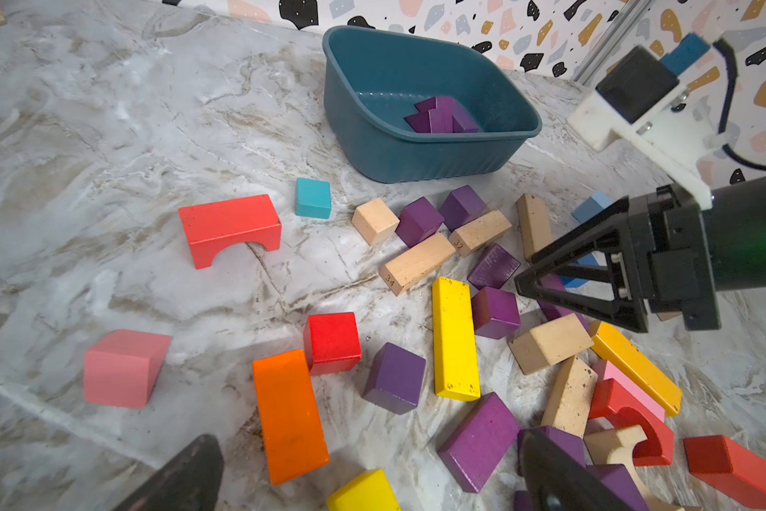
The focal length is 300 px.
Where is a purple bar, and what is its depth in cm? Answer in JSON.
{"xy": [473, 451], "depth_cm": 19.2}
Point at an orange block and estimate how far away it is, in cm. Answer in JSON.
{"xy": [295, 444], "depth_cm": 15.1}
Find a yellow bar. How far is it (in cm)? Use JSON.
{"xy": [455, 358], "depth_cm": 21.8}
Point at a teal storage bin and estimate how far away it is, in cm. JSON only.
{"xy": [387, 69], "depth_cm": 36.3}
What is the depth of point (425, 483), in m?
0.186
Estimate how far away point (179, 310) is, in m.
0.188
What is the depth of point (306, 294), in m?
0.220
